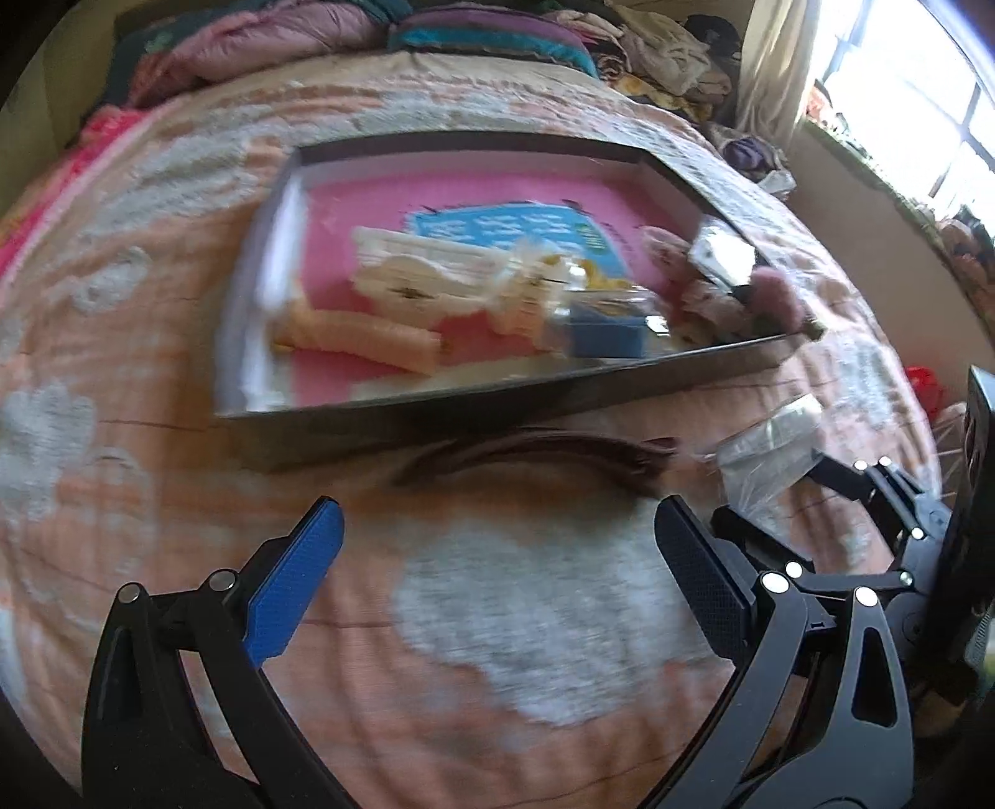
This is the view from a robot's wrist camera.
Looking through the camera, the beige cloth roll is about 5.7 inches away.
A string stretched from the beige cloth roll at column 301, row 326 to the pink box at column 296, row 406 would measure 2.4 inches.
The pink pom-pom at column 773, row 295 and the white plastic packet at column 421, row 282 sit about 6.8 inches from each other.
